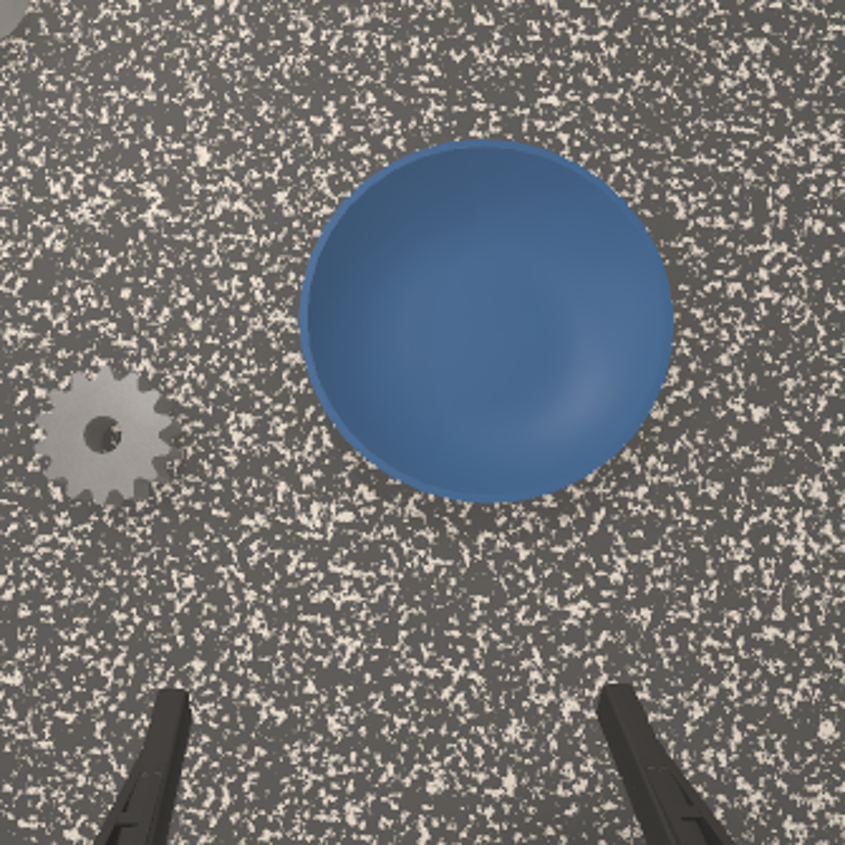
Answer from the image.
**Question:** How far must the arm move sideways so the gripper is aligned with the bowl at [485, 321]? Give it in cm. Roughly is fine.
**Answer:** right: 5 centimeters

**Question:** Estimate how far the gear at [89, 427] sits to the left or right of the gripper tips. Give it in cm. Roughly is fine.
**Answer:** left: 10 centimeters

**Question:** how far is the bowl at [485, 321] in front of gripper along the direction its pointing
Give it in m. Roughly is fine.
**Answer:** ~0.17 meters

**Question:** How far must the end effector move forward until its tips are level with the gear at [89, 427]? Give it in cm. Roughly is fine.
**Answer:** ~14 centimeters

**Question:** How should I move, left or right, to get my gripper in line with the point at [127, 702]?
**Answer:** left

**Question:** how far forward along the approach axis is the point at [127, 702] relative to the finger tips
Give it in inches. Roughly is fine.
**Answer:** ~4 inches

